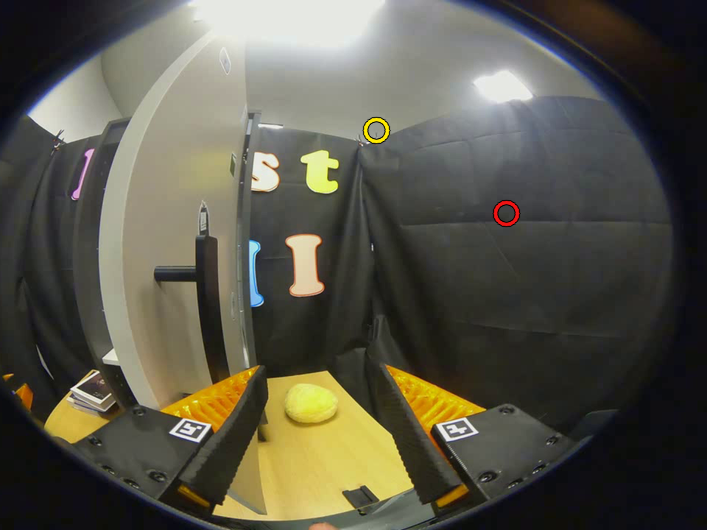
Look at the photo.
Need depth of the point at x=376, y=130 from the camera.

1232 millimeters.

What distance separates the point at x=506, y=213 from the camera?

620 millimeters.

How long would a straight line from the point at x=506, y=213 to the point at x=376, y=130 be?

1023 millimeters.

